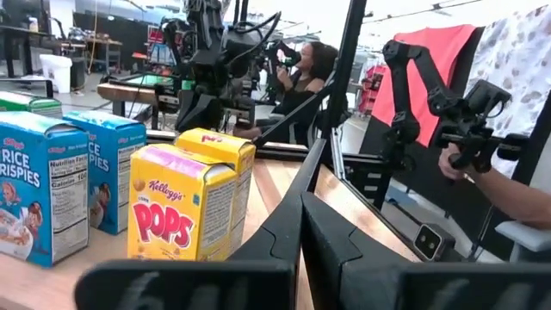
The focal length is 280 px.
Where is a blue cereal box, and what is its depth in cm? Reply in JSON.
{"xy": [43, 146], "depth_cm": 22.2}
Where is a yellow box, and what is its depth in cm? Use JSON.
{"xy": [182, 189], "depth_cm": 20.0}
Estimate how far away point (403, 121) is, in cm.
78.6
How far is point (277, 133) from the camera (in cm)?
74.9
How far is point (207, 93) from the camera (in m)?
0.48
